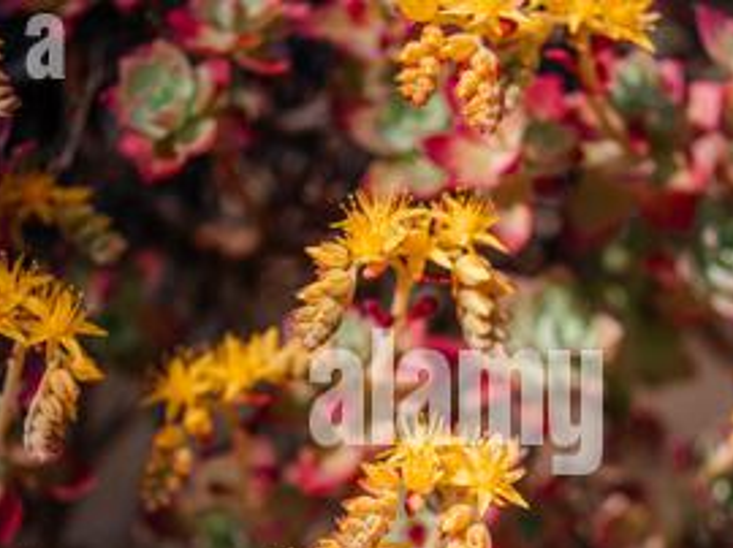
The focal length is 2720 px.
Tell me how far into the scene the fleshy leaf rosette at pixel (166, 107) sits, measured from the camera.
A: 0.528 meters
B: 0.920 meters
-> A
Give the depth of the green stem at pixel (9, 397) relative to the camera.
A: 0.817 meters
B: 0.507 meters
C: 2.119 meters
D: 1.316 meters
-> B
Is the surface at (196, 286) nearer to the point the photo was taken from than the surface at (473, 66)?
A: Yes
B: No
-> B
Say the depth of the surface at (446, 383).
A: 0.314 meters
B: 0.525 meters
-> B
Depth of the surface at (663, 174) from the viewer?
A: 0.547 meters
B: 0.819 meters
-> A
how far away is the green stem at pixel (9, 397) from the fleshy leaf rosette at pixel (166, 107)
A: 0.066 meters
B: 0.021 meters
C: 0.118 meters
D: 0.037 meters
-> A
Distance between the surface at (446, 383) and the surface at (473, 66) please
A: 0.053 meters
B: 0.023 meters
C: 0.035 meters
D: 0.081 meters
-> D
